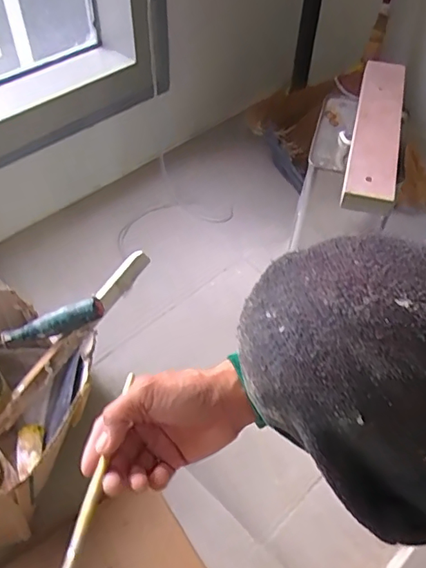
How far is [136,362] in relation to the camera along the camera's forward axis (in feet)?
2.275

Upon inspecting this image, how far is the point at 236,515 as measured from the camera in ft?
1.751

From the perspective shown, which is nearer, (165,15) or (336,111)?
(336,111)

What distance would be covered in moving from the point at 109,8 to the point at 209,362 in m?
0.660

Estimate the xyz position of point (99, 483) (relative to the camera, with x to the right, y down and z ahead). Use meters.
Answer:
(-0.085, 0.150, 0.368)

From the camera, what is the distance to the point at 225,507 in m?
0.537

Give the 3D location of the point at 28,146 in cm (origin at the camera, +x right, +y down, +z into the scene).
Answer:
(-27.7, -20.5, 75.5)

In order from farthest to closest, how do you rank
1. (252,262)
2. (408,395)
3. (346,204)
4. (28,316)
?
(252,262) → (28,316) → (346,204) → (408,395)

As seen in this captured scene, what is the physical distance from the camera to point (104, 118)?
84.1cm

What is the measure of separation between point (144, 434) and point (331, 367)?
0.879 ft

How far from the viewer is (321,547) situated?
1.714 ft

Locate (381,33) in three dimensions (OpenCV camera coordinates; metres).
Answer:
(0.298, -0.441, 0.905)

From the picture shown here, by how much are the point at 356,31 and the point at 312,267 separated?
0.920m

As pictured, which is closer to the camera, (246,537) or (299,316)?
(299,316)

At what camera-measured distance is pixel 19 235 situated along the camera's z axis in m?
0.826

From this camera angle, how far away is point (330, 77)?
1.029m

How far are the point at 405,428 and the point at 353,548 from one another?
1.276 ft

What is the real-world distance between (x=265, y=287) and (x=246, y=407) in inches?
7.50

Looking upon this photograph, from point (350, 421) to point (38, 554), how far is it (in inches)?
16.18

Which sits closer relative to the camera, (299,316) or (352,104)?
(299,316)

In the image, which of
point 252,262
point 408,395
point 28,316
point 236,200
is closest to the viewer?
point 408,395

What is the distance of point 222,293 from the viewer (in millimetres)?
773

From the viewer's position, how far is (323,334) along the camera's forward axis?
0.205 m
